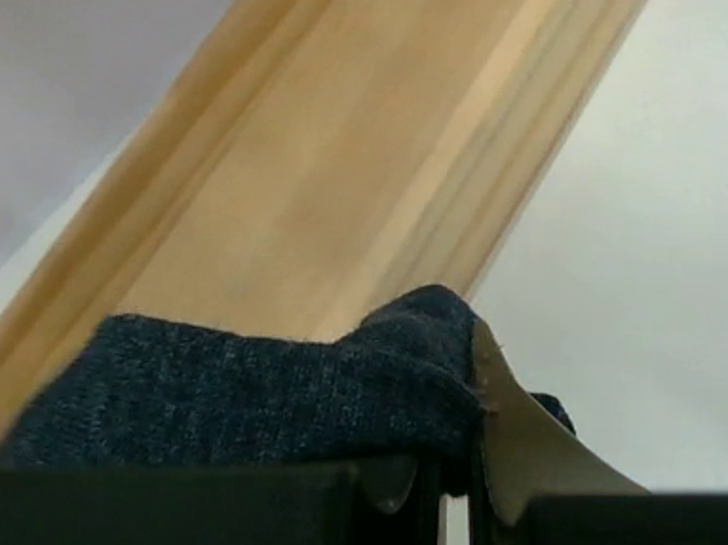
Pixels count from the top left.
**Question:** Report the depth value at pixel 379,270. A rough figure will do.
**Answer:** It's roughly 11 inches from the lens.

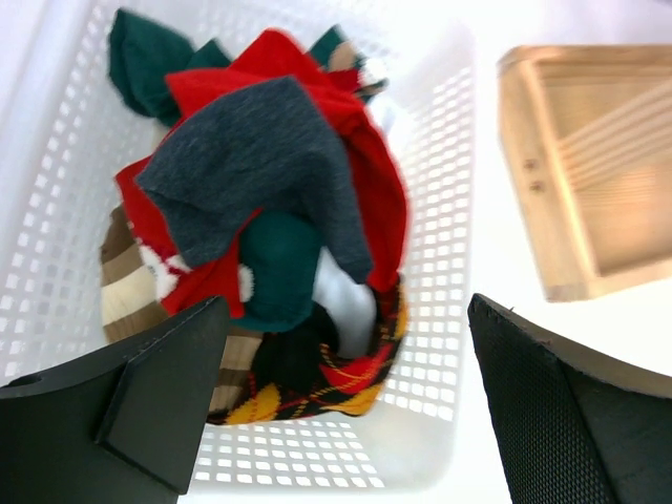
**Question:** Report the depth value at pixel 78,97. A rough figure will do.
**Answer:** It's roughly 9 inches from the lens.

